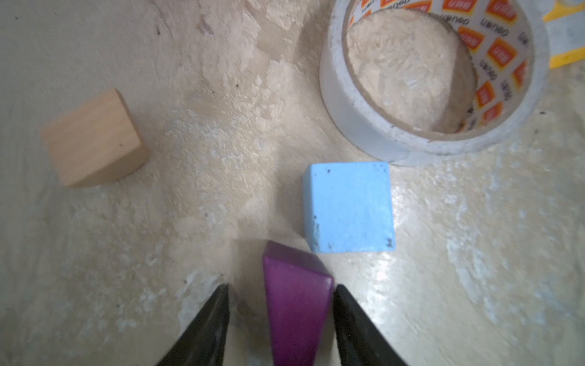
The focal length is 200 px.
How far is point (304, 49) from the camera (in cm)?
10.8
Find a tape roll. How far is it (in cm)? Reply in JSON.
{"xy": [427, 79], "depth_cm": 10.6}
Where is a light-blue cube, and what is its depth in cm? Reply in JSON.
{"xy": [348, 207], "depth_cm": 7.5}
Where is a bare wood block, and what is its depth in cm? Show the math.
Location: (92, 139)
Opposite edges: (53, 163), (134, 124)
Size in the image = sqrt((134 - 53)**2 + (163 - 124)**2) = 90 px
Real size ~ 3.5 cm
Distance = focal length * real size / size in the image = 200 * 3.5 / 90 = 7.8 cm
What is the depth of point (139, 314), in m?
0.09
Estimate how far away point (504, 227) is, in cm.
9.7
